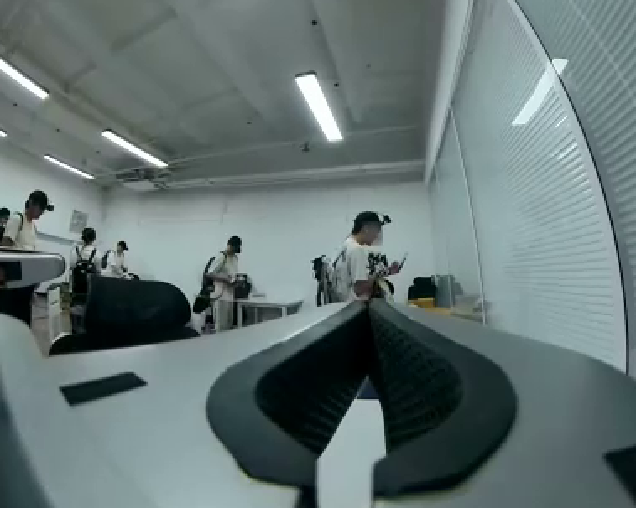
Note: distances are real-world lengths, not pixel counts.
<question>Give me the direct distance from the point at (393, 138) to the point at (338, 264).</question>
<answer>9.9 feet.</answer>
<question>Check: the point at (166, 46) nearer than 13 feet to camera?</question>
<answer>Yep.</answer>
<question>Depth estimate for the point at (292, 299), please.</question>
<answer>14.7 feet.</answer>
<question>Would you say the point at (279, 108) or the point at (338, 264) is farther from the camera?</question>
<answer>The point at (279, 108).</answer>
